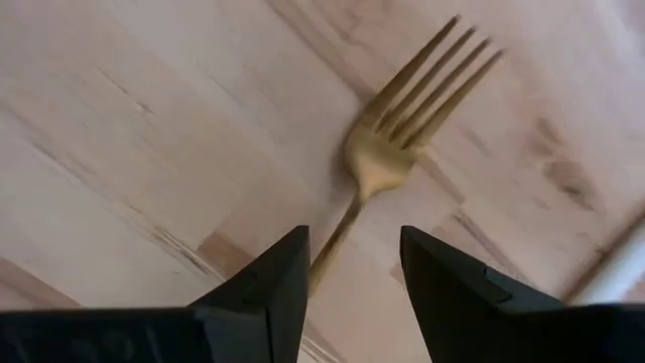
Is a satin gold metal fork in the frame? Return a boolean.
True
